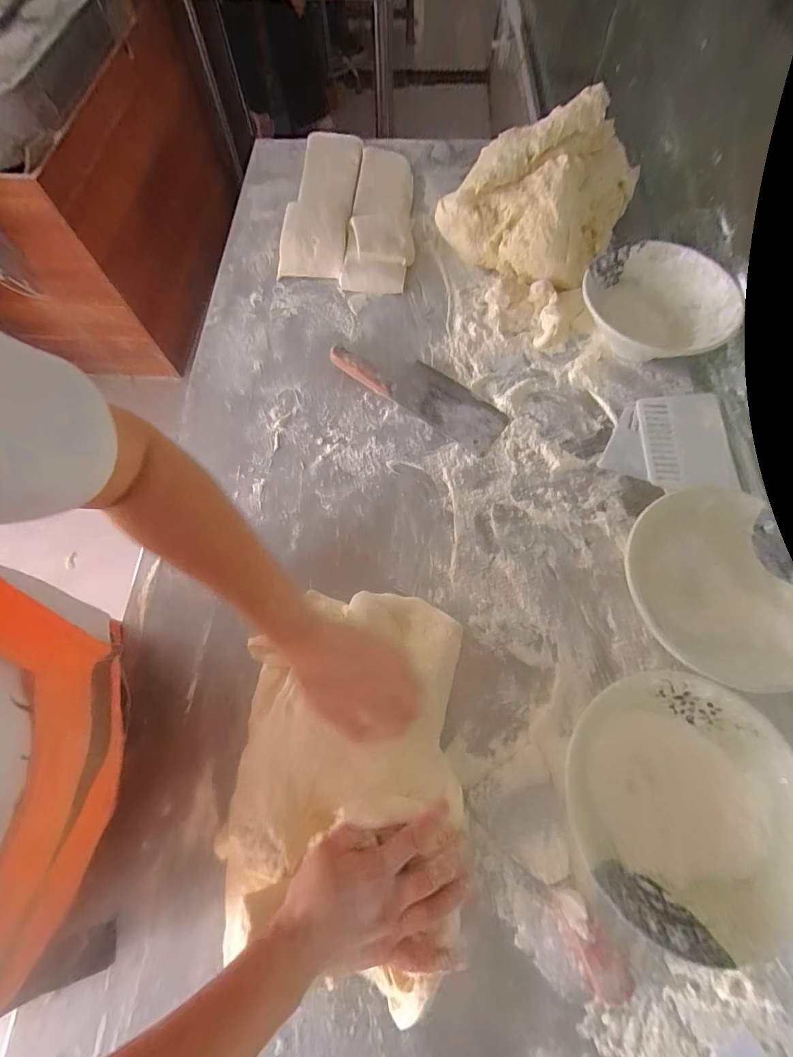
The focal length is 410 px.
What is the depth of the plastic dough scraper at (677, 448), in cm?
59.3
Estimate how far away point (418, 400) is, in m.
0.612
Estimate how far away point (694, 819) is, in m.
0.362
